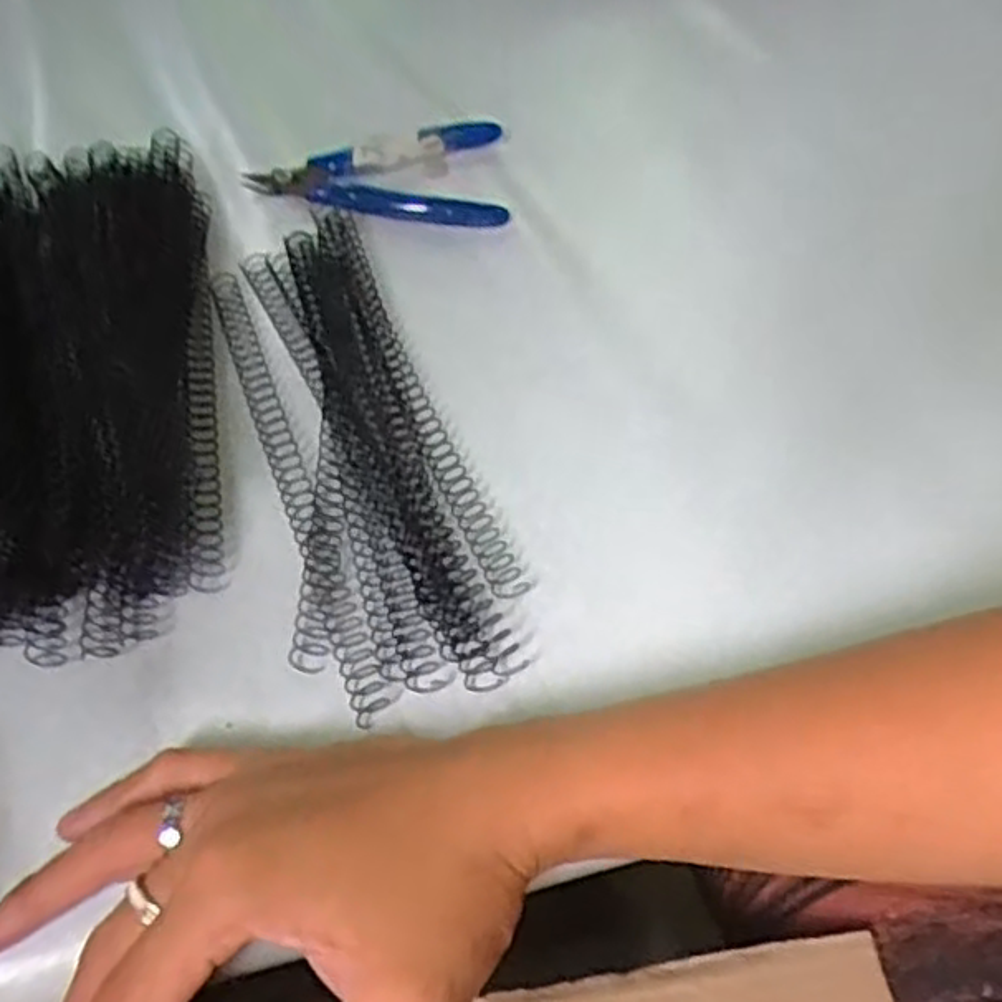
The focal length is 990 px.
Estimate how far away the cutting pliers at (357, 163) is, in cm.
46.8
